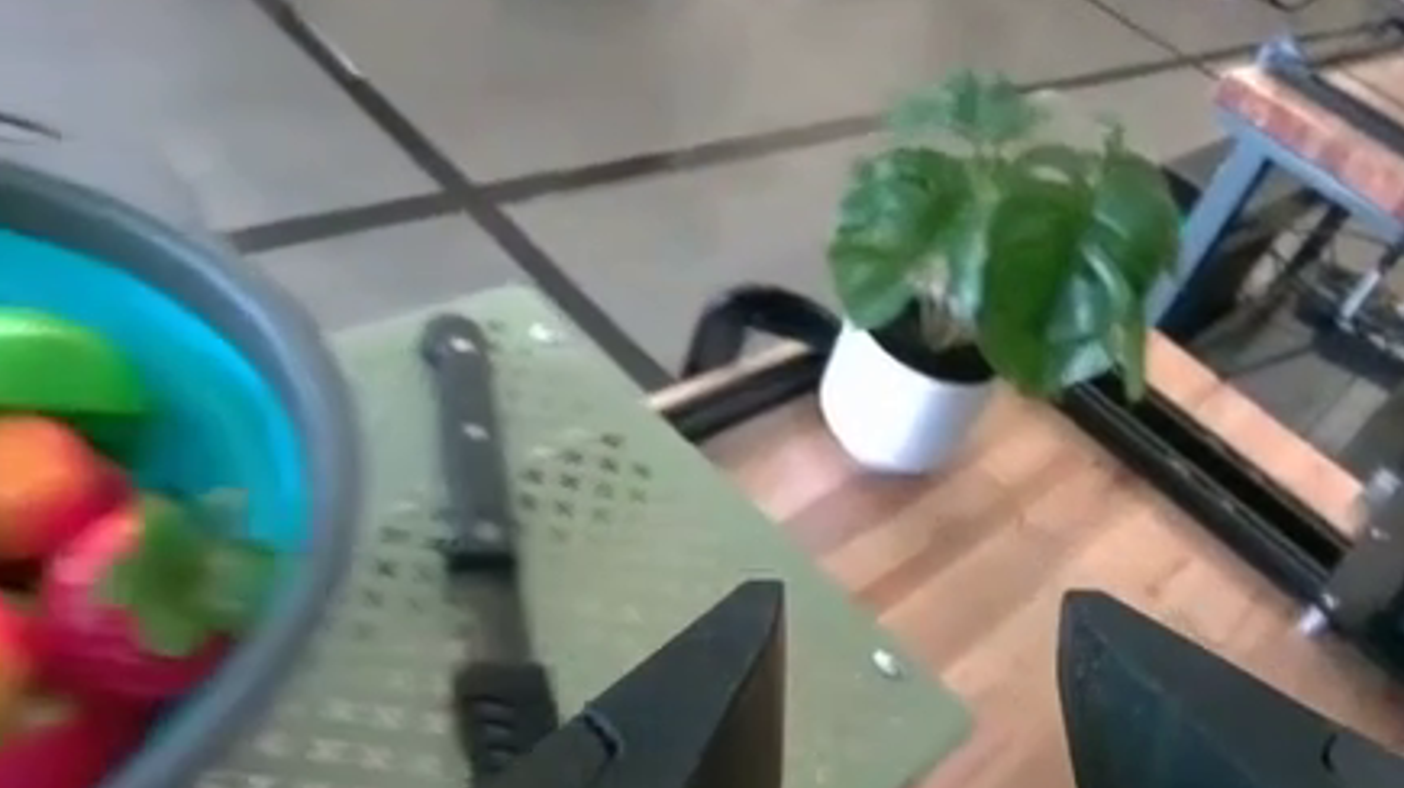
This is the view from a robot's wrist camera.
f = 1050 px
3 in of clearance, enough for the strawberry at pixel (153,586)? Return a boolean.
True
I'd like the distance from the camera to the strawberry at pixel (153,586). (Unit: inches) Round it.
Approx. 7 in.
